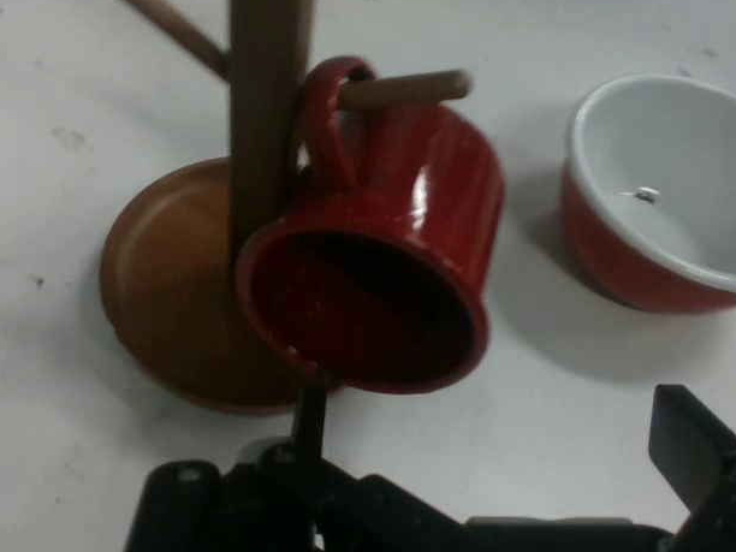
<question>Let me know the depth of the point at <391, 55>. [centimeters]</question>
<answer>51.4 cm or so.</answer>
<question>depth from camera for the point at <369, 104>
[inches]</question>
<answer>10.1 in, roughly.</answer>
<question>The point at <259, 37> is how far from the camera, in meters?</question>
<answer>0.236 m from the camera.</answer>
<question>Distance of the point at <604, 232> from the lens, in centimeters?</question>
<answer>Depth: 37.3 cm.</answer>
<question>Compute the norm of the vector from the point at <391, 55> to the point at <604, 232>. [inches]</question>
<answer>The distance is about 8.7 in.</answer>
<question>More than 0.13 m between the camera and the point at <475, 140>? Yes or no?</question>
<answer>Yes.</answer>
